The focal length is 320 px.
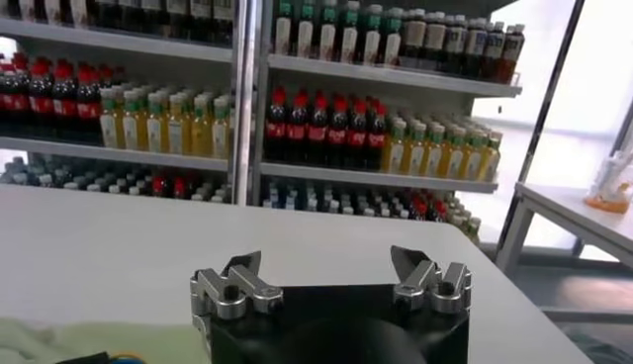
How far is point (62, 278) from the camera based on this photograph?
0.38 metres

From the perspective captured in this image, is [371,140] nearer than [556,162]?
Yes

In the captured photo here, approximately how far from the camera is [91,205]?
0.54 m

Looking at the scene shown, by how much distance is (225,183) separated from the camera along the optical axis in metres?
1.30

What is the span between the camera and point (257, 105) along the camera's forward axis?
1067 mm

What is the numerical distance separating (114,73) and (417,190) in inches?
50.25

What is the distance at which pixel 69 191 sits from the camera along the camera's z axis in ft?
1.90

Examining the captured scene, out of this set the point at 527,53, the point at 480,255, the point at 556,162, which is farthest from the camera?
the point at 556,162

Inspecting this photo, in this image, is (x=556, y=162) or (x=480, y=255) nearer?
(x=480, y=255)

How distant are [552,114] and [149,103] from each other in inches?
79.39

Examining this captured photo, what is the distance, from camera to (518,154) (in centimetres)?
173.9

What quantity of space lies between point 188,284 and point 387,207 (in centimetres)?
98.4

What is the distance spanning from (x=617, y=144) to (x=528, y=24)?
98.5 cm

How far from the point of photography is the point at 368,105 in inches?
47.62

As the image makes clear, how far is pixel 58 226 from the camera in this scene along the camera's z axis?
1.553 ft

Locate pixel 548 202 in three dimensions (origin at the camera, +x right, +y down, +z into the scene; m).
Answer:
(0.656, 0.054, 0.921)

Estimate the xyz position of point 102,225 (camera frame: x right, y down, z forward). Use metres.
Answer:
(-0.333, 0.064, 0.491)

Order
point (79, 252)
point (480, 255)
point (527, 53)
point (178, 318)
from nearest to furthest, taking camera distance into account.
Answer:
1. point (178, 318)
2. point (79, 252)
3. point (480, 255)
4. point (527, 53)

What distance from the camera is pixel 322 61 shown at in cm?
105.8

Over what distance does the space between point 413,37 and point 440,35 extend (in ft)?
0.30

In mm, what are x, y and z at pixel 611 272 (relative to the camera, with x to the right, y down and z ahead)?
(1961, 598, 2158)

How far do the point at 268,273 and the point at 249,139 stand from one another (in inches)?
25.65
